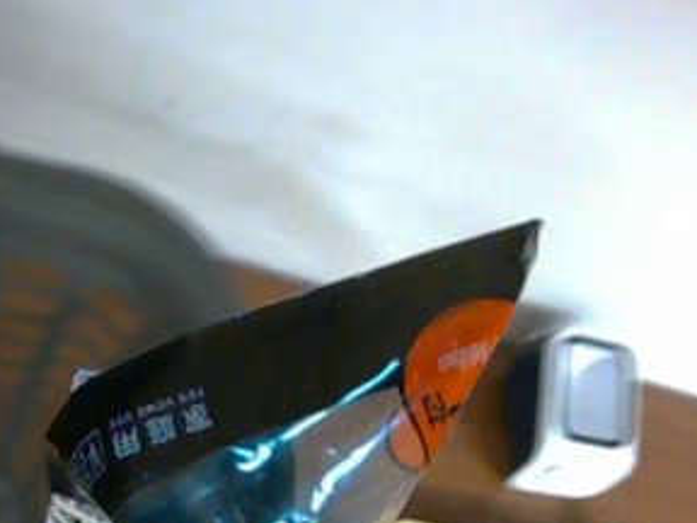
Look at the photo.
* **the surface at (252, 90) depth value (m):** 0.495
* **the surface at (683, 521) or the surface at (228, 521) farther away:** surface at (683, 521)
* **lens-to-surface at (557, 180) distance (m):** 0.562
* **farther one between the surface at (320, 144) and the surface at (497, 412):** surface at (497, 412)
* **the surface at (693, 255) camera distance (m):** 0.633
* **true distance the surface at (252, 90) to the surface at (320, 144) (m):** 0.064
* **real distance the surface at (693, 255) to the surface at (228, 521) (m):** 0.622
